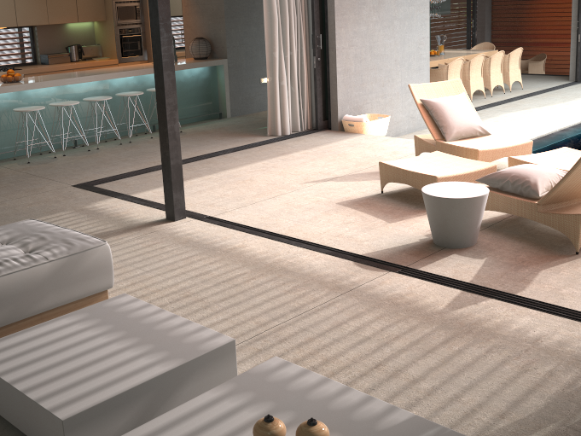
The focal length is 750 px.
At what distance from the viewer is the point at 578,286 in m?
4.68

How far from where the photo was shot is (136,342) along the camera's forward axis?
140 inches

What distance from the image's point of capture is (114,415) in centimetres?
311

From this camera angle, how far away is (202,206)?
267 inches

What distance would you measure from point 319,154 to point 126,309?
510 cm

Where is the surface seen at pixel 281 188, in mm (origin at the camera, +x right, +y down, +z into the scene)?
(-91, -291, 7287)

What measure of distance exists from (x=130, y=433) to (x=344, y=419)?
79 cm

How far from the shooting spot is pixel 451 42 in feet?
61.5

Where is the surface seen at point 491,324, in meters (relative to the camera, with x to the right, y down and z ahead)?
(1.09, 0.57, 4.17)

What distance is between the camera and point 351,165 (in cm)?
811

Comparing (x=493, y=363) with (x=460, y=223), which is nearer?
(x=493, y=363)

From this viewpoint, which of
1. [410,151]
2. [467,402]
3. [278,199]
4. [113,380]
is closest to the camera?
[113,380]

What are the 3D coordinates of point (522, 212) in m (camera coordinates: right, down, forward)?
(1.68, -0.04, 5.53)

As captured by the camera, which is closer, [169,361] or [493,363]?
[169,361]

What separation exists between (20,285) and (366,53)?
712 centimetres

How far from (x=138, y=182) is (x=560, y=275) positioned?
4.45 m

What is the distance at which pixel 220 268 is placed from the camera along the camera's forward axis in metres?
5.17

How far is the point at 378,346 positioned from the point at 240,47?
8243 mm

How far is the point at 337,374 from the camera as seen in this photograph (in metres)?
3.71

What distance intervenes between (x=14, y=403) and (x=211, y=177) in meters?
4.77

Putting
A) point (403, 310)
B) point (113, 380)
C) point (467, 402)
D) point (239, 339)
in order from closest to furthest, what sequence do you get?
point (113, 380), point (467, 402), point (239, 339), point (403, 310)

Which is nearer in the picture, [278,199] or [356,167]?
[278,199]

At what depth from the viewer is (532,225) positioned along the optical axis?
19.2 feet
